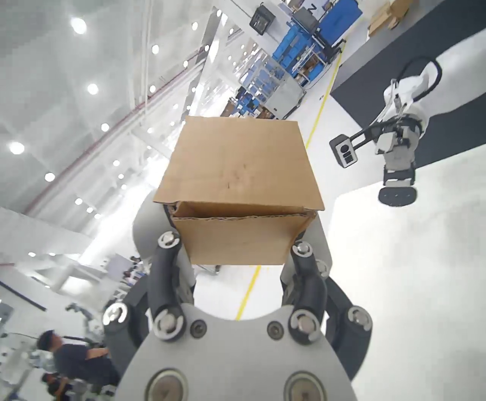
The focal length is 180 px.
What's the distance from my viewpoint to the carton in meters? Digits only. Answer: 0.09
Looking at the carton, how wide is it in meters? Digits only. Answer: 0.08
